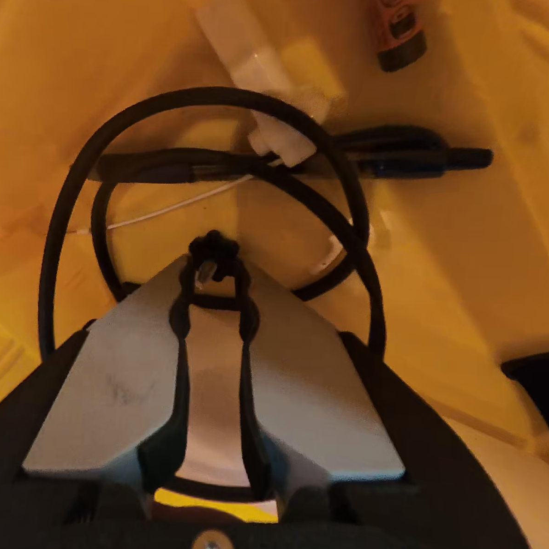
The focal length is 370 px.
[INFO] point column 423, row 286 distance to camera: 6.2 in
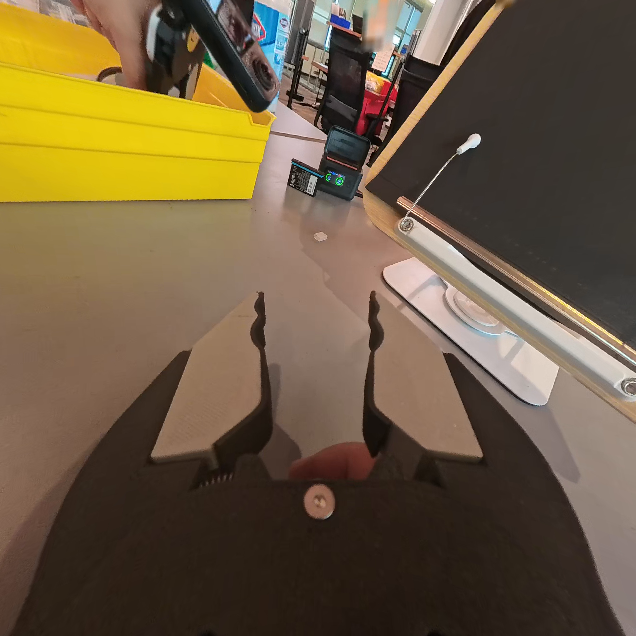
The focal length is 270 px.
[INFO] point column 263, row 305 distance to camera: 4.8 in
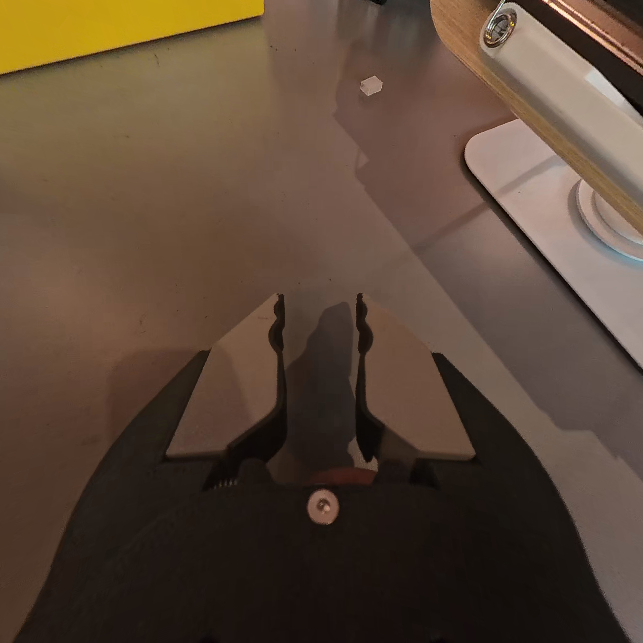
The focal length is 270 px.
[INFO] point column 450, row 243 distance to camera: 7.4 in
